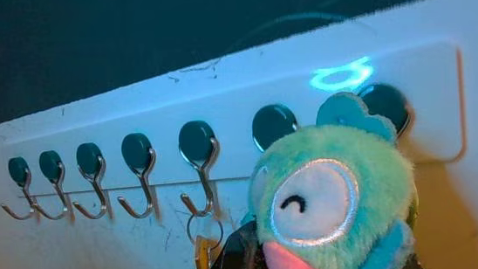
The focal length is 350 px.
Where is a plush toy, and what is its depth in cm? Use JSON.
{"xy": [332, 189], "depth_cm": 7.8}
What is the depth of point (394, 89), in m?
0.116
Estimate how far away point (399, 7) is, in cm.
11.4
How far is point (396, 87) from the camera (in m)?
0.118
